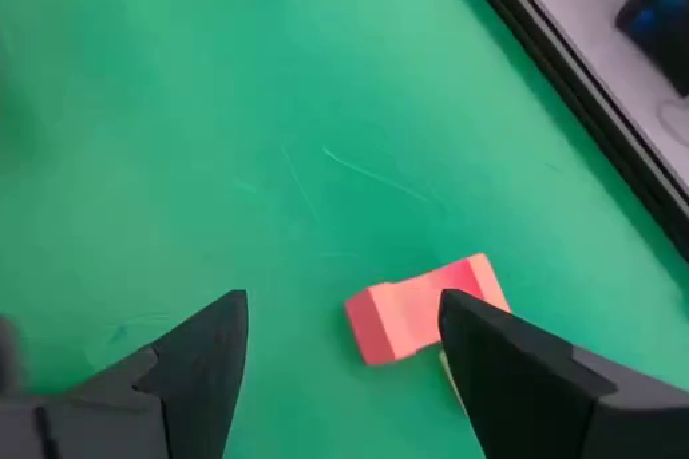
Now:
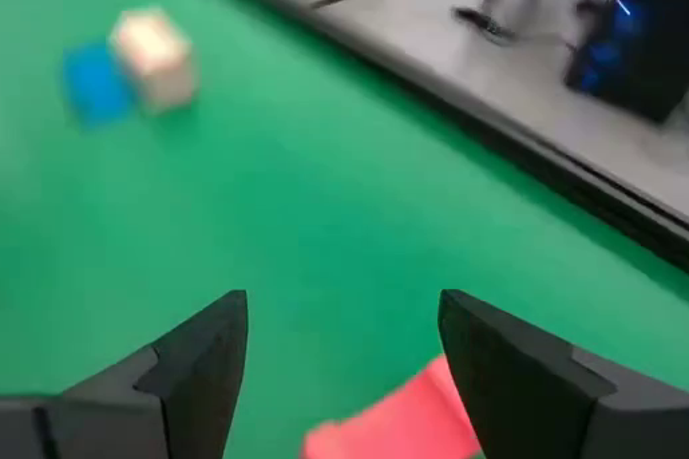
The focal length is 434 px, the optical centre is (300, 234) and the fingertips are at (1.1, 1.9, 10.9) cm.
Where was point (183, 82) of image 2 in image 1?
out of view
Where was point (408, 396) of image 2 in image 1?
[450, 275]
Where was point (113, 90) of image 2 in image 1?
out of view
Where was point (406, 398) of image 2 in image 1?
[448, 275]
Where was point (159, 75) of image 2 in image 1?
out of view
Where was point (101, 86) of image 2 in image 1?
out of view
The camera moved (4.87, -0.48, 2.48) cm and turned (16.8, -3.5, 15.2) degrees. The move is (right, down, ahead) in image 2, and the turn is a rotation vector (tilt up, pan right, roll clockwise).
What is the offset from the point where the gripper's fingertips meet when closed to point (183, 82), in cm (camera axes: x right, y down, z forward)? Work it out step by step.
Match in image 1: out of view, so can't triangulate
Depth by eye ≈ 27.5 cm
Right of the camera = (x − centre x) × depth ÷ focal length = (183 − 300) × 27.5 ÷ 434 = -7.4 cm
Down from the camera = (y − centre y) × depth ÷ focal length = (82 − 234) × 27.5 ÷ 434 = -9.6 cm
Offset = (right, down, depth) − fingertips = (-7.4, -9.6, 27.5) − (1.1, 1.9, 10.9) = (-8.5, -11.5, 16.6) cm
Would closing now pinch that exact spot? no
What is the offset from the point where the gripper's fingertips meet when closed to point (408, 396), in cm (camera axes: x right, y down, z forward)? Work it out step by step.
Match in image 1: (450, 275)
Lens distortion: small
Without the rotation = (450, 275) rotated by (-16.8, 3.5, -15.2) degrees = (514, 362)
Parallax in x = 514 − 408 = 106 px
Pixels from centre = 514 − 300 = 214 px
Depth = (focal length × move right − pixels from centre × move ahead) ÷ parallax = (434 × 4.87 − 214 × 2.48) ÷ 106 = (2113.58 − 530.72) ÷ 106 = 1582.86 ÷ 106 = 14.9 cm
Right of the camera = (x − centre x) × depth ÷ focal length = (408 − 300) × 14.9 ÷ 434 = 3.7 cm
Down from the camera = (y − centre y) × depth ÷ focal length = (396 − 234) × 14.9 ÷ 434 = 5.6 cm
Offset = (right, down, depth) − fingertips = (3.7, 5.6, 14.9) − (1.1, 1.9, 10.9) = (2.6, 3.7, 4.0) cm
Would closing now pinch that exact spot? no
